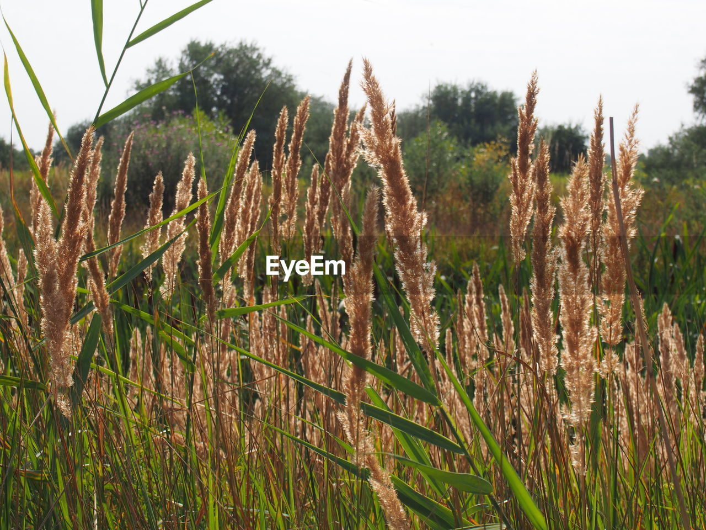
At what distance from the camera does the reed plume at pixel [401, 214] appear?
65 cm
Estimate depth: the green grass blade at pixel [373, 368].
65 cm
Work out how far the reed plume at pixel [401, 214] is from the green grass blade at pixel [373, 368].
11 cm
Estimate the distance that separates the point at [570, 249] and the point at [520, 187].
14 cm
How far into the scene is the point at [570, 249], counting from the camera?
70 cm
Compute the depth difference, the point at [520, 187] minus the point at [571, 281].
12 cm
How far does the point at [409, 220] lie from the point of view of this shot?
65 cm
